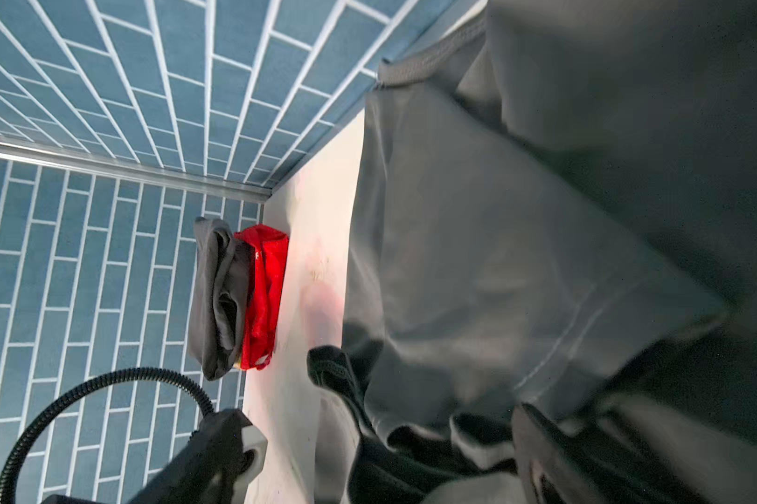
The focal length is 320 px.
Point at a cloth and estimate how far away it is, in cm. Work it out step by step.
Location: (222, 254)
Endpoints: (214, 378), (223, 221)
Apparent span = √((223 − 214)² + (378 − 221)²) = 157 px
Real span ≈ 21.9 cm
Depth = focal length × real span ÷ apparent span = 320 × 21.9 ÷ 157 = 44.6 cm
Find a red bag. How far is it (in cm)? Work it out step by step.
Location: (269, 242)
Endpoints: (261, 224), (266, 364)
Apparent span = √((266 − 261)² + (364 − 224)²) = 140 px
Real span ≈ 20.8 cm
Depth = focal length × real span ÷ apparent span = 320 × 20.8 ÷ 140 = 47.5 cm
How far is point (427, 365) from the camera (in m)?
0.152
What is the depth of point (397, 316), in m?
0.177
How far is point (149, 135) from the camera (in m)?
0.515
